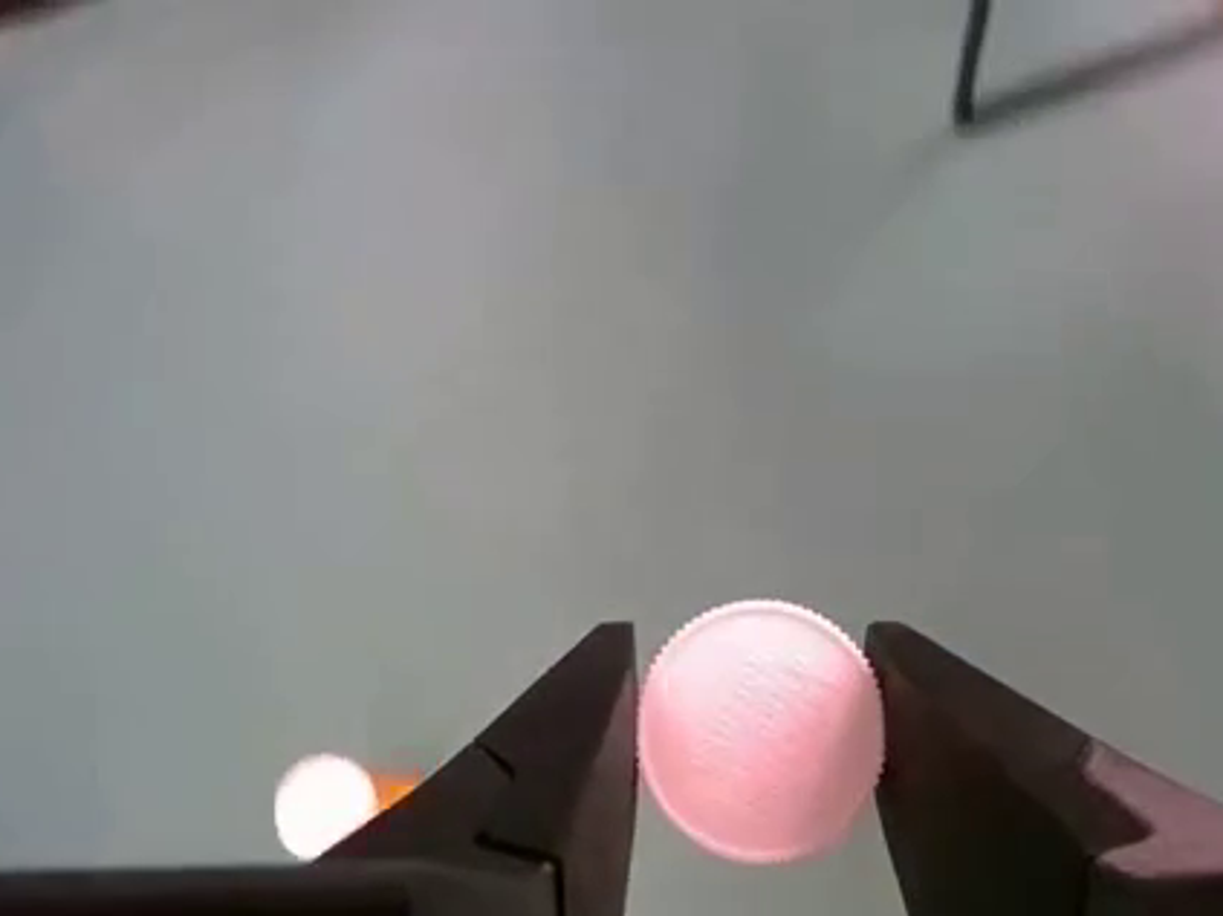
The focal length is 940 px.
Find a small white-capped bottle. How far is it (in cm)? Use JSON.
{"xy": [758, 729], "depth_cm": 9.7}
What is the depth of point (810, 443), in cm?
33.4
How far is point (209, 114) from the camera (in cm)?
42.1
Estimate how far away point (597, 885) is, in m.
0.07
